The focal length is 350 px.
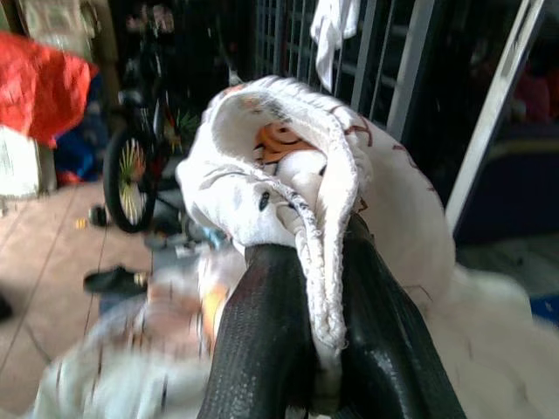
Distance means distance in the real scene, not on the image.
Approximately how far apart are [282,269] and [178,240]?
1.356 meters

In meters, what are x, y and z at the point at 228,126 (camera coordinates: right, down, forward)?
(-0.016, -0.024, 0.108)

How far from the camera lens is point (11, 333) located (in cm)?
100.8

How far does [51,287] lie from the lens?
1.155 meters

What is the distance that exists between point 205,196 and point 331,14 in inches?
46.10

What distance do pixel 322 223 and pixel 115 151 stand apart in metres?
1.287

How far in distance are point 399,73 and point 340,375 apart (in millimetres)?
1074

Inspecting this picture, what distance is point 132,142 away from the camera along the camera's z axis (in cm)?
134.4

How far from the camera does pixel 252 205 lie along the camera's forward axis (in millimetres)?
77

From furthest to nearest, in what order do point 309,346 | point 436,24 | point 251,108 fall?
point 436,24, point 251,108, point 309,346

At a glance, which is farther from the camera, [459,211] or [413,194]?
[459,211]

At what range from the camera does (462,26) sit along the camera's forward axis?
90.1 cm

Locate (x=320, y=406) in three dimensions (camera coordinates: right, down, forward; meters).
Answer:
(0.007, 0.036, 0.062)

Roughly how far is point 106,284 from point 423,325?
1212 millimetres

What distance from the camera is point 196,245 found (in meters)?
1.354

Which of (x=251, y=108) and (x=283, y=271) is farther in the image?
(x=251, y=108)

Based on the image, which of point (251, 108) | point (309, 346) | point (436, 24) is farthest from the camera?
point (436, 24)

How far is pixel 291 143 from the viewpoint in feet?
0.331

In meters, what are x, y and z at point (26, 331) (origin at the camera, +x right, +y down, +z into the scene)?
(-0.731, 0.367, 1.012)

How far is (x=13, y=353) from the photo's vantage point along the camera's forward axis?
3.141 feet

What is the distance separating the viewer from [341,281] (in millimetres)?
61

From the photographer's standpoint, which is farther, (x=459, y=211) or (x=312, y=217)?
(x=459, y=211)

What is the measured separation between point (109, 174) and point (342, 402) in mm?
1262
